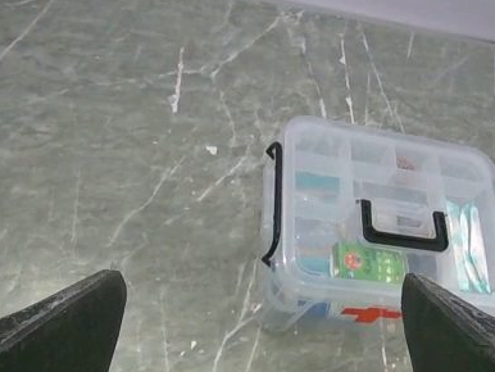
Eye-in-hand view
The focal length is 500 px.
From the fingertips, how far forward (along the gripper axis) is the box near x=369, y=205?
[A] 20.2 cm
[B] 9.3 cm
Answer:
[A] 20.2 cm
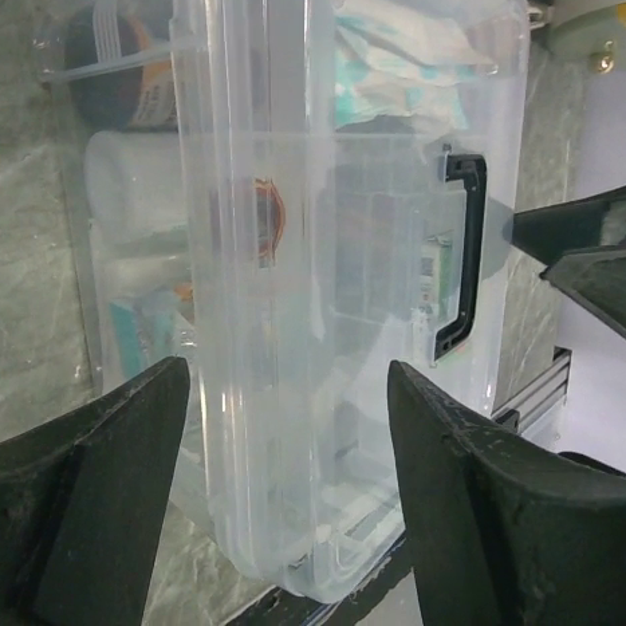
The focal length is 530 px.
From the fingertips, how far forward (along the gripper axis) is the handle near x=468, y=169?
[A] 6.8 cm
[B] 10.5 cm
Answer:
[B] 10.5 cm
